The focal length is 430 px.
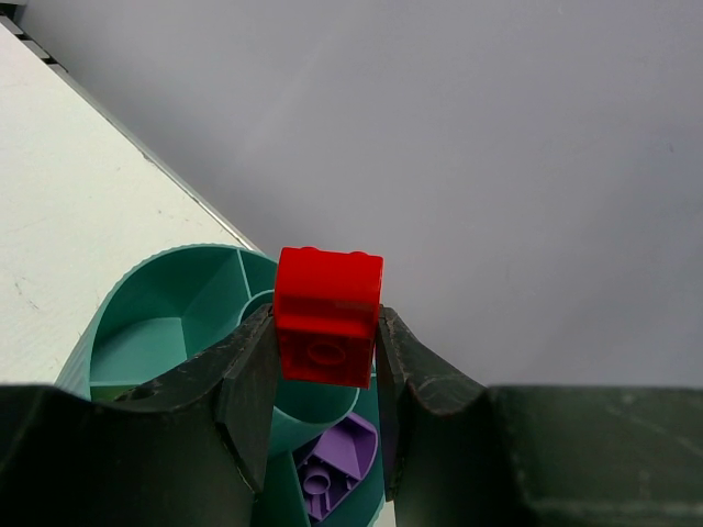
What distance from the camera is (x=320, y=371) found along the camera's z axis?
146mm

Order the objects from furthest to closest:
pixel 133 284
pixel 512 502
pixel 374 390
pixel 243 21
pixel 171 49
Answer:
pixel 171 49 > pixel 243 21 > pixel 374 390 > pixel 133 284 > pixel 512 502

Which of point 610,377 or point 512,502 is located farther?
point 610,377

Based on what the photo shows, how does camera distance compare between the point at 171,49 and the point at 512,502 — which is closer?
the point at 512,502

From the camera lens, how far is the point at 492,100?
33.5cm

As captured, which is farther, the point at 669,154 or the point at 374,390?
the point at 669,154

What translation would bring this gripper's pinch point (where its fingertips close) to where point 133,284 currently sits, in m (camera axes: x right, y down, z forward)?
(-0.085, -0.009, 0.036)

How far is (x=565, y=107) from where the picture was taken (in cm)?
32.4

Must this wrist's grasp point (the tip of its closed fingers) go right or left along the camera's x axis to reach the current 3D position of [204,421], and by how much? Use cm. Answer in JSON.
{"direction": "left", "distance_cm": 1.7}

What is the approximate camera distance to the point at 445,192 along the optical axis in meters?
0.375

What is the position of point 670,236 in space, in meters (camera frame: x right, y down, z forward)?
(0.263, -0.025, 0.343)

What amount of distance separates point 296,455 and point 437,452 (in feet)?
0.522

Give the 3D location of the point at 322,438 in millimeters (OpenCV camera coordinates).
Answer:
(-10, 83, 207)

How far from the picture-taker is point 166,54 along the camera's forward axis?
1.274 feet

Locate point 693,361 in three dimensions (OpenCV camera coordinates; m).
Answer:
(0.313, 0.084, 0.381)

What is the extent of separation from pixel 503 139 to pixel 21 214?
0.345 m

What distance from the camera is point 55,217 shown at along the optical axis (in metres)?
0.276

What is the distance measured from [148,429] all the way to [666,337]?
0.453 meters

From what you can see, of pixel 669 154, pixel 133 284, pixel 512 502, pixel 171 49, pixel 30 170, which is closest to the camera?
pixel 512 502

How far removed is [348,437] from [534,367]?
0.275 m

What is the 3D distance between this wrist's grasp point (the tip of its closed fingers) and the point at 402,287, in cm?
27.9

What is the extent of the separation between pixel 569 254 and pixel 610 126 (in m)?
0.106

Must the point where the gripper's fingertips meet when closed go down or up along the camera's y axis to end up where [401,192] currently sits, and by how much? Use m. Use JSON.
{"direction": "up", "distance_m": 0.083}

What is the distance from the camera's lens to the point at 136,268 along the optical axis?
0.178 meters

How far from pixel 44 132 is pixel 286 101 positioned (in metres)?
0.187

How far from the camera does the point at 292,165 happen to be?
400mm

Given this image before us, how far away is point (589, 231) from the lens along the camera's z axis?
1.171 feet
